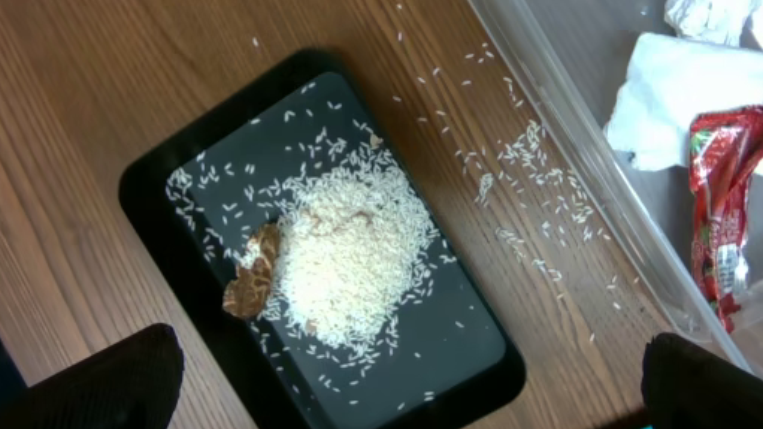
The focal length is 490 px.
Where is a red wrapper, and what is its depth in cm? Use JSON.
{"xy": [733, 136], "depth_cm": 29.5}
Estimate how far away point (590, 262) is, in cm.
34.7
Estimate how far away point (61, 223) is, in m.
0.384
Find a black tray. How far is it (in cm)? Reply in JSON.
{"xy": [454, 359], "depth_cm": 36.0}
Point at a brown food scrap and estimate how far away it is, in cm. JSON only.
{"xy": [250, 289], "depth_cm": 34.8}
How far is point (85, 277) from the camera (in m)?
0.386
